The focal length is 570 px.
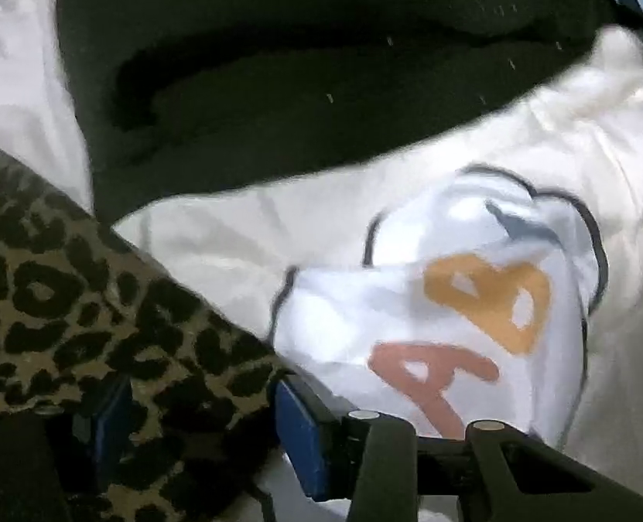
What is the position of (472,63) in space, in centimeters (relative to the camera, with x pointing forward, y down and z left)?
(21.4, -7.7, -6.2)

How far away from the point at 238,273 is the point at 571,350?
12.5cm

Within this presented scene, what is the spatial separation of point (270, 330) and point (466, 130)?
0.107 meters

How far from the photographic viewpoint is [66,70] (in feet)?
0.866

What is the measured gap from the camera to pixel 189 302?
0.647 ft

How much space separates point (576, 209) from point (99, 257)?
0.594 feet

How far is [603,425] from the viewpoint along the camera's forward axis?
0.543 ft

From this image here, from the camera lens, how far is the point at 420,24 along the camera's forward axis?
0.714 ft

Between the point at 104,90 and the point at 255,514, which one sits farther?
the point at 104,90

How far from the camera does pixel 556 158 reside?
20.1cm

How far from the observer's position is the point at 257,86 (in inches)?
8.88

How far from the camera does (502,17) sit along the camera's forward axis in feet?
0.685

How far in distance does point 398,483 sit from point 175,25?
209 millimetres

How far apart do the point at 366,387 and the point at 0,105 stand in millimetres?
252

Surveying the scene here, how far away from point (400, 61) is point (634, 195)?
10.5 cm

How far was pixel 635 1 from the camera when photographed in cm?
19.7

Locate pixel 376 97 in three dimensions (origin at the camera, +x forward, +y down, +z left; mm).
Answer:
(221, -63, -23)

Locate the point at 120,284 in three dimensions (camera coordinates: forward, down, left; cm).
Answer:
(20.7, 0.9, 7.5)

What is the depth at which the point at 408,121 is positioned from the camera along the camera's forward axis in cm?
21.9
